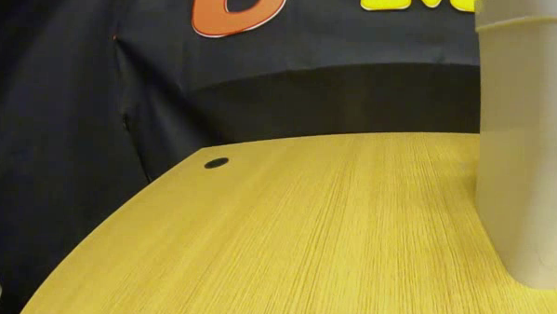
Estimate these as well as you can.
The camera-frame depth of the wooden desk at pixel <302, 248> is 11.1 in.
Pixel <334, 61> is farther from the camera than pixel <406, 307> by 17.1 in.
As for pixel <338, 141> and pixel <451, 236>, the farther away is pixel <338, 141>.
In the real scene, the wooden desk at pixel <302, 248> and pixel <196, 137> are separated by 22.2 in, point to point.
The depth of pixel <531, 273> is 5.9 in.
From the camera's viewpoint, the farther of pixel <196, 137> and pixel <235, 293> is pixel <196, 137>.
